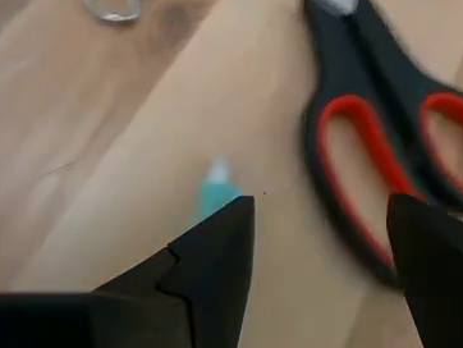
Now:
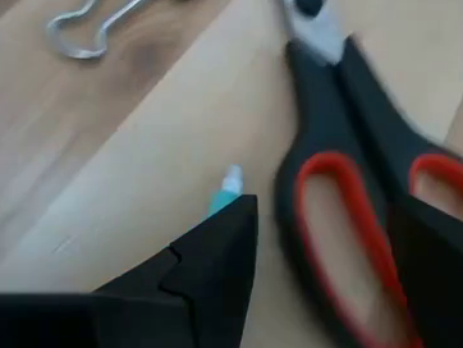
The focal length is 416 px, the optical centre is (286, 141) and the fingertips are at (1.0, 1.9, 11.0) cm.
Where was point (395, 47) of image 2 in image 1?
out of view
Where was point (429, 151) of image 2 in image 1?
[438, 91]
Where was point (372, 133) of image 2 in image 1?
[383, 78]
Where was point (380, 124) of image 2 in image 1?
[391, 68]
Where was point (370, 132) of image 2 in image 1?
[381, 77]
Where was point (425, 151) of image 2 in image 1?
[435, 91]
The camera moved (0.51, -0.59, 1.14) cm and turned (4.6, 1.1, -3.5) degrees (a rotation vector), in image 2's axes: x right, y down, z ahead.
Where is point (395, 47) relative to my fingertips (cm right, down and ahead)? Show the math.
Match in image 1: out of view, so can't triangulate
Depth: about 13.9 cm
Right of the camera = (x - centre x) * depth / focal length = (395 - 286) * 13.9 / 416 = 3.6 cm
Down from the camera = (y - centre y) * depth / focal length = (47 - 141) * 13.9 / 416 = -3.1 cm
Offset = (right, down, depth) - fingertips = (3.6, -3.1, 13.9) - (1.0, 1.9, 11.0) = (2.6, -5.0, 2.9) cm
Between the fingers? no
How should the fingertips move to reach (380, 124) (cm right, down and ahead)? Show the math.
Match in image 1: (391, 68)
Lens distortion: small
With the camera's turn undone = (391, 68) rotated by (-4.6, -1.1, 3.5) degrees = (385, 108)
Shift in y = 108 - 124 = -16 px
Pixels from centre = 108 - 141 = -33 px
Depth = (focal length * move down - pixels from centre * move ahead) / shift = (416 * (-0.59) - (-33) * 1.14) / (-16) = (-245.44 - (-37.62)) / (-16) = -207.82 / (-16) = 13.0 cm
Right of the camera = (x - centre x) * depth / focal length = (380 - 286) * 13.0 / 416 = 2.9 cm
Down from the camera = (y - centre y) * depth / focal length = (124 - 141) * 13.0 / 416 = -0.5 cm
Offset = (right, down, depth) - fingertips = (2.9, -0.5, 13.0) - (1.0, 1.9, 11.0) = (1.9, -2.4, 2.0) cm
Between the fingers? no
